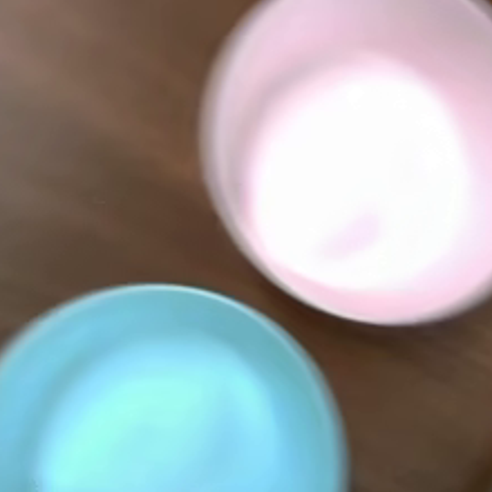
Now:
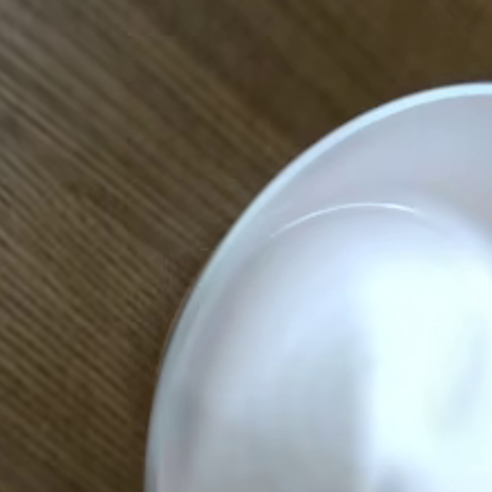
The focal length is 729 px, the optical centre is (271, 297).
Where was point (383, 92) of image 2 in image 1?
out of view
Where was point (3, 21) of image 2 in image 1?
out of view
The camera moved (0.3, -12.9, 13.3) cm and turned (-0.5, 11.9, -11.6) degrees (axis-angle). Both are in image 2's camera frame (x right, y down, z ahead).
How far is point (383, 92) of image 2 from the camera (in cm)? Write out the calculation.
Same point in image 1: out of view, so can't triangulate
Depth: about 16.2 cm
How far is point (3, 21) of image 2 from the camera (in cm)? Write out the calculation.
Same point in image 1: out of view, so can't triangulate
Depth: about 13.2 cm
